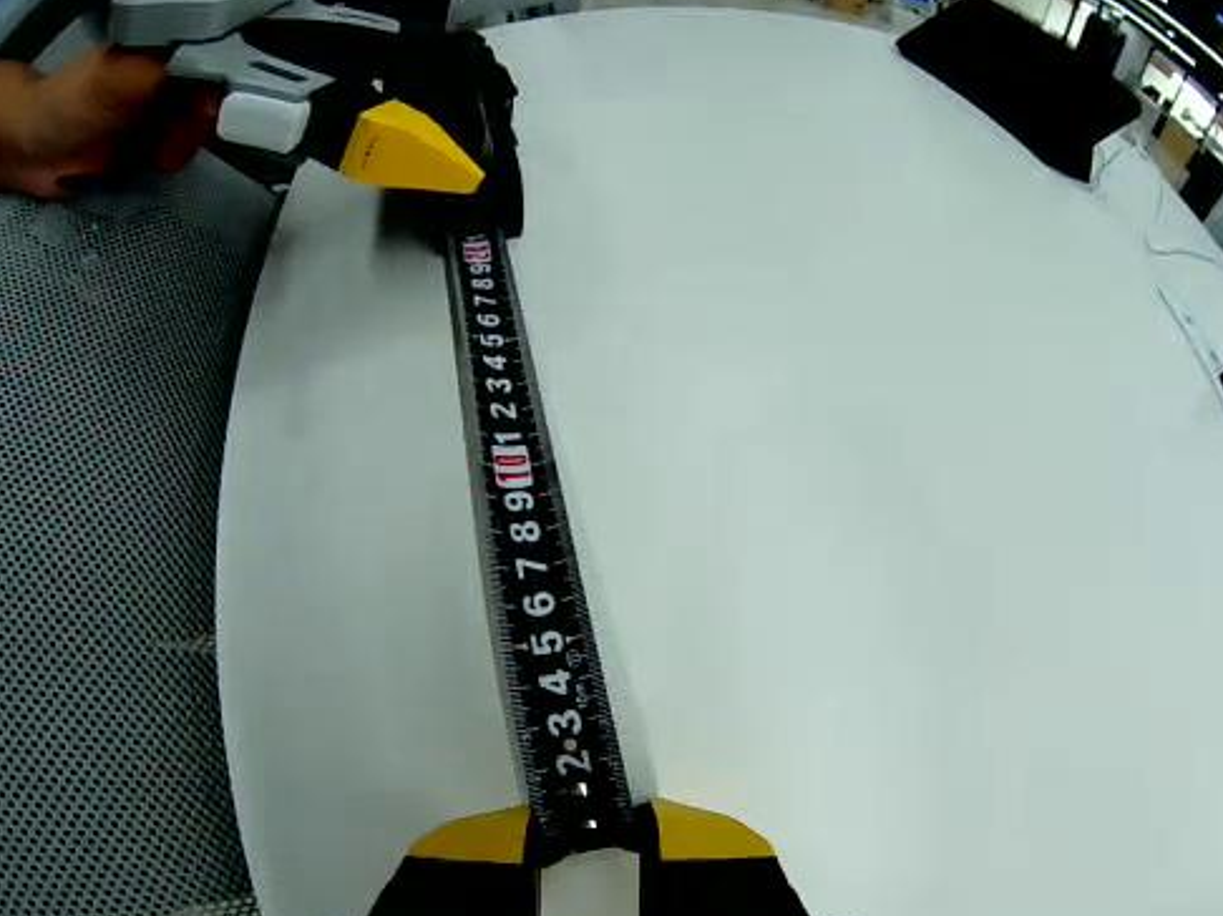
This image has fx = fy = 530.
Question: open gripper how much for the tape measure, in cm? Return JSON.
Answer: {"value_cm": 2.2}

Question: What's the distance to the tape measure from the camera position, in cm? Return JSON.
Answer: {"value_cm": 11.1}

